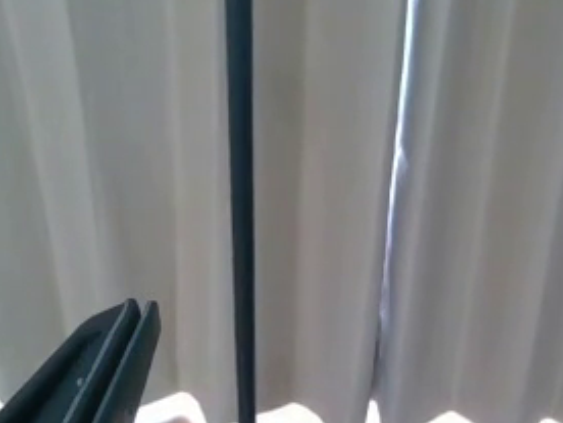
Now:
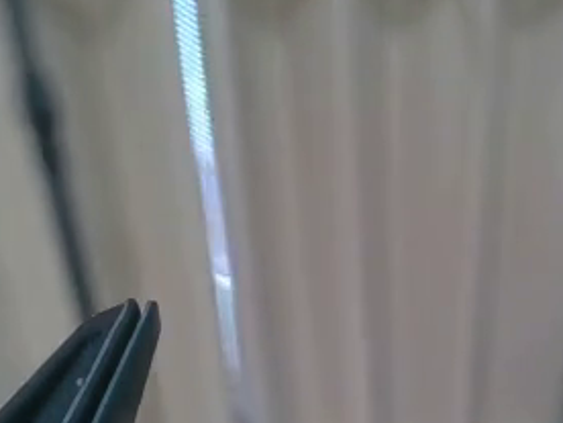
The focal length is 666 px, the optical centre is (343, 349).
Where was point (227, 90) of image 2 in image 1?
out of view
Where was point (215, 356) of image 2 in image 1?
[369, 245]
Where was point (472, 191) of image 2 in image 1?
out of view
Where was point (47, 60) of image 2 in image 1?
out of view
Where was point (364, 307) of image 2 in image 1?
[553, 224]
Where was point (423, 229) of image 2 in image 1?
out of view
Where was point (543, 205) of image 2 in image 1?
out of view
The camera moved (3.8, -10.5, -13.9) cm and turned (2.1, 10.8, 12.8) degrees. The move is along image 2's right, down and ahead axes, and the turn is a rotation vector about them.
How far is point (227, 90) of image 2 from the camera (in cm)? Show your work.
Match in image 1: out of view, so can't triangulate
Depth by eye ≈ 83.8 cm
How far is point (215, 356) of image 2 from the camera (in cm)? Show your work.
Match in image 1: (369, 245)
Lens distortion: small
Without the rotation = (369, 245) rotated by (-2.1, -10.8, -12.8) degrees = (223, 279)
Parallax in y = 279 - 356 = -77 px
Pixels from centre = 279 - 349 = -70 px
Depth = (focal length · move down - pixels from centre · move ahead) / parallax = (666 · (-10.5) - (-70) · (-13.9)) / (-77) = (-6993 - 973) / (-77) = -7966 / (-77) = 103.5 cm
